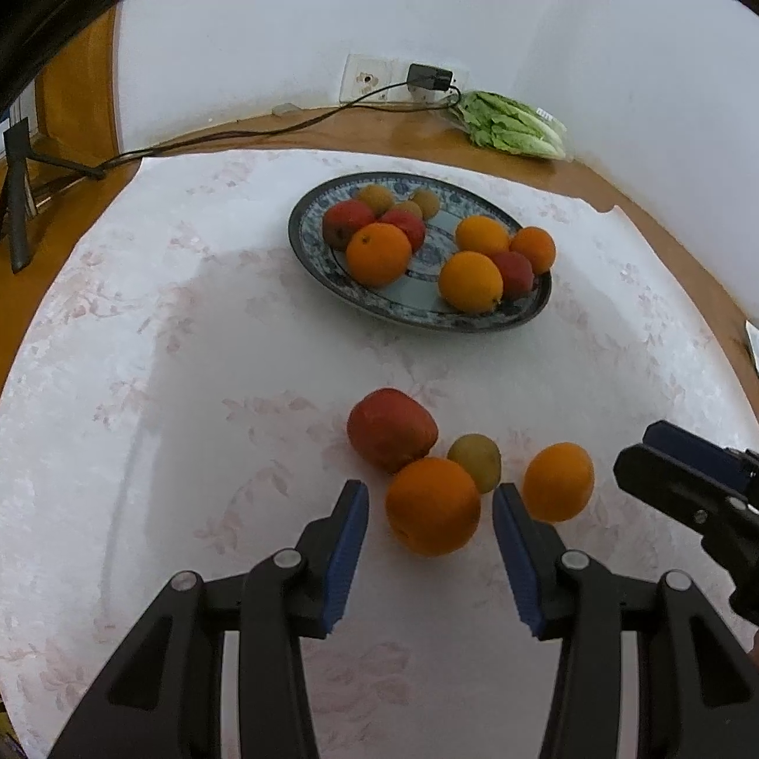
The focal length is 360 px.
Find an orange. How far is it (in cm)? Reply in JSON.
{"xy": [431, 501], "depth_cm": 11.4}
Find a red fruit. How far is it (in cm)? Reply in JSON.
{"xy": [347, 217], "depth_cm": 18.1}
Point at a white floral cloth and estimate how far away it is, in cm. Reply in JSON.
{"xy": [187, 378], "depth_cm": 14.0}
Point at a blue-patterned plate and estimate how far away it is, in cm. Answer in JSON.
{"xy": [408, 301], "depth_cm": 19.4}
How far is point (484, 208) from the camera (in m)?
0.261
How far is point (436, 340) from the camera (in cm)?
19.1
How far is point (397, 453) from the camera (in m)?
0.129
